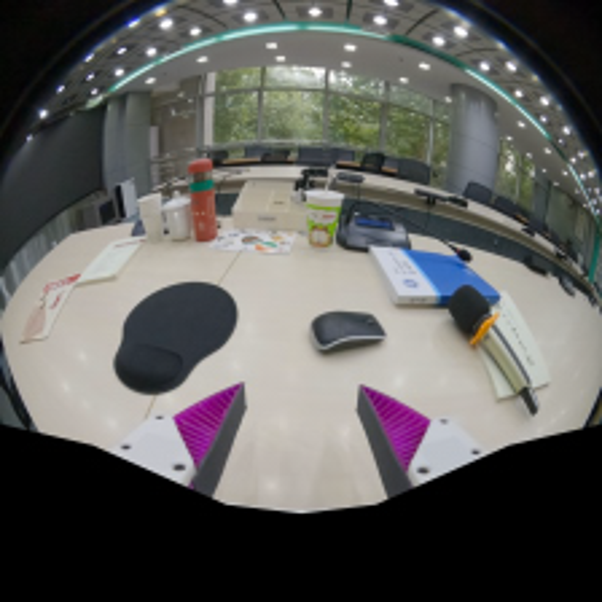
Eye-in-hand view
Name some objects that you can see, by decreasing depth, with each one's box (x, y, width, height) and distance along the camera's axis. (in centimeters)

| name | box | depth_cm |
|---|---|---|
| sticker sheet | [210, 228, 86, 27] | 59.1 |
| white ceramic mug | [164, 196, 27, 46] | 52.8 |
| green and white cup | [306, 191, 38, 59] | 48.8 |
| pale green paper notepad | [78, 236, 64, 49] | 48.1 |
| red thermos bottle | [188, 159, 30, 83] | 48.0 |
| blue and white box | [368, 247, 132, 59] | 44.0 |
| microphone with black foam | [449, 285, 89, 129] | 31.3 |
| black computer mouse | [309, 312, 78, 40] | 31.2 |
| black mouse pad | [113, 282, 123, 113] | 30.8 |

